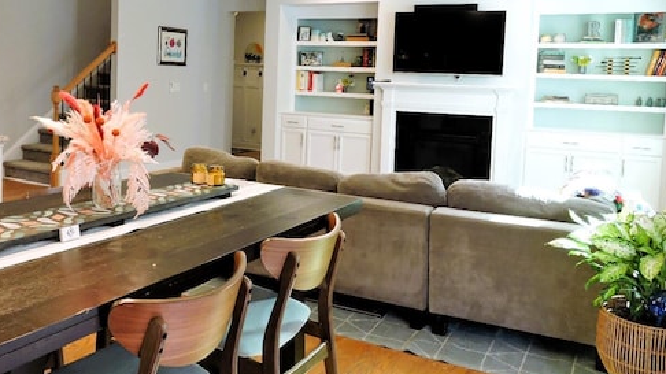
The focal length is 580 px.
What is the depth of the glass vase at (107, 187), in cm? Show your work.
Edge pixels: (111, 167), (111, 209)
Real span: about 14.7 cm
Span in the image = 209 - 167 = 42 px
Distance = focal length * real span / span in the image = 580 * 14.7 / 42 = 203.0 cm
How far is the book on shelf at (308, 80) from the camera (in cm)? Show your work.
Edge pixels: (296, 81), (323, 81)
Real span: about 36.7 cm
Span in the image = 323 - 296 = 27 px
Distance = focal length * real span / span in the image = 580 * 36.7 / 27 = 788.4 cm
